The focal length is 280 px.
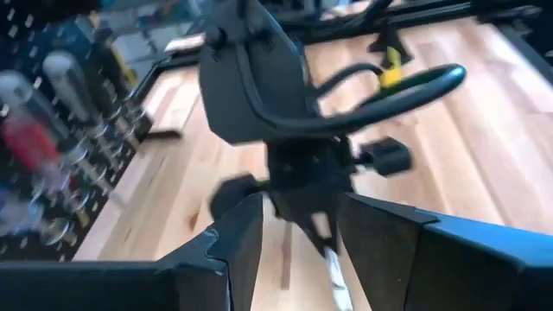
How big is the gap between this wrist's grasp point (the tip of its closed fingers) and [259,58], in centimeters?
8.7

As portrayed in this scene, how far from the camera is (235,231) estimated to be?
0.07m

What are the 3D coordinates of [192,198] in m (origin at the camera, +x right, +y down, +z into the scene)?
(-0.124, 0.058, 0.402)

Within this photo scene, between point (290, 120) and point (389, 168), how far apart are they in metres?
0.13

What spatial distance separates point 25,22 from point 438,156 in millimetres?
490

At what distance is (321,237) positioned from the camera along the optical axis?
0.877ft

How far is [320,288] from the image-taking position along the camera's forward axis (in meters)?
0.28

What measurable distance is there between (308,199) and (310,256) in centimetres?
13.8

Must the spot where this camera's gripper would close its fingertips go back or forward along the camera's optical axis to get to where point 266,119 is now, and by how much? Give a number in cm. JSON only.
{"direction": "forward", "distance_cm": 4.5}

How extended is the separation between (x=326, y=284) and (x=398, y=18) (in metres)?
0.56

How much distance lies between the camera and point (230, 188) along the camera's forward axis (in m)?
0.28

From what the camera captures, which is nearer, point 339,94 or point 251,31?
point 251,31

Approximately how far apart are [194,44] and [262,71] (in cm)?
67.3

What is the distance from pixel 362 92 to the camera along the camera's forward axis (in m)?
0.47

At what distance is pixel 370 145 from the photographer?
10.67 inches

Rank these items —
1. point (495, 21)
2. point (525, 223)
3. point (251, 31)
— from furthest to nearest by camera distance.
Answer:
point (495, 21) → point (525, 223) → point (251, 31)

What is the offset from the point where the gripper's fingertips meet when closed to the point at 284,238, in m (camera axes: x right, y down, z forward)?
(-0.003, 0.075, 0.219)

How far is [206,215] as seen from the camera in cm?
37.5

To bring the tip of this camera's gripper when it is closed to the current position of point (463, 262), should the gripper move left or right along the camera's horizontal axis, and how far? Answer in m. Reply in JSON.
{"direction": "right", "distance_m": 0.021}

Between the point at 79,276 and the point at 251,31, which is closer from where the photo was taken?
the point at 79,276

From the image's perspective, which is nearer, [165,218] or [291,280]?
[291,280]

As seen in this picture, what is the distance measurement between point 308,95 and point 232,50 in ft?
0.16

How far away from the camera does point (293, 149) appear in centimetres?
20.0

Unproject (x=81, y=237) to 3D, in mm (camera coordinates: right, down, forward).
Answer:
(-257, 103, 361)

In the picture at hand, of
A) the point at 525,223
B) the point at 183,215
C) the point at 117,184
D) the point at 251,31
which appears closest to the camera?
the point at 251,31

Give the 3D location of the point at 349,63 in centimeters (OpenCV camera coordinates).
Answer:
(13.7, -18.3, 53.9)

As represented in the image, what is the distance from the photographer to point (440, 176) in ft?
1.10
